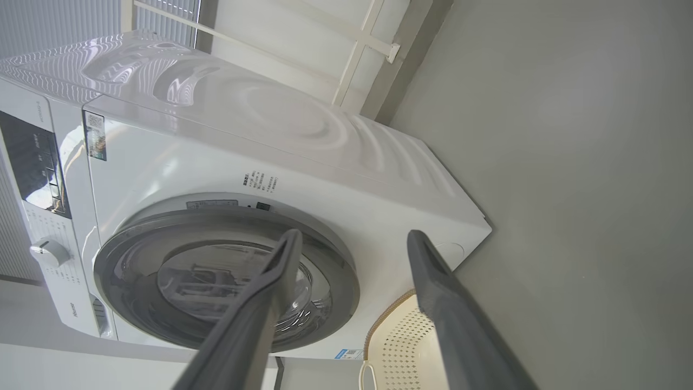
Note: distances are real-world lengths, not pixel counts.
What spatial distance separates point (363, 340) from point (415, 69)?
105.6 cm

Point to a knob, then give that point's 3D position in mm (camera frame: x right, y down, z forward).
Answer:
(48, 251), at (-485, 55, 408)

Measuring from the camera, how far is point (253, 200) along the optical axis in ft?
1.38

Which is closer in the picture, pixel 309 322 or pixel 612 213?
pixel 612 213

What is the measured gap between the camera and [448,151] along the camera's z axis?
78.3 centimetres

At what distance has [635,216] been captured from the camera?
1.152 ft

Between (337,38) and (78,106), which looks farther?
(337,38)

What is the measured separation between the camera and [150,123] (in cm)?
34.5

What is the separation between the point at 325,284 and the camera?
540 millimetres

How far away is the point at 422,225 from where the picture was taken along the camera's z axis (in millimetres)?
503

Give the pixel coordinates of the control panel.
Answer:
(33, 163)

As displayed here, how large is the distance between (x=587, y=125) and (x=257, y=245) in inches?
23.57

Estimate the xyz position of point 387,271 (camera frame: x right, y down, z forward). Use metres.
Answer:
(0.090, 0.119, 0.580)

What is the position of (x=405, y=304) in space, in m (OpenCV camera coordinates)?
(0.133, 0.196, 0.594)

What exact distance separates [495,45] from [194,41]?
130.6 centimetres

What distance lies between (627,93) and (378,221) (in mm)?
443

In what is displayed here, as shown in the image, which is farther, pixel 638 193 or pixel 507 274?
pixel 507 274

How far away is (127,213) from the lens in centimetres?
40.7

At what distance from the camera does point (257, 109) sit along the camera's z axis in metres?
0.53
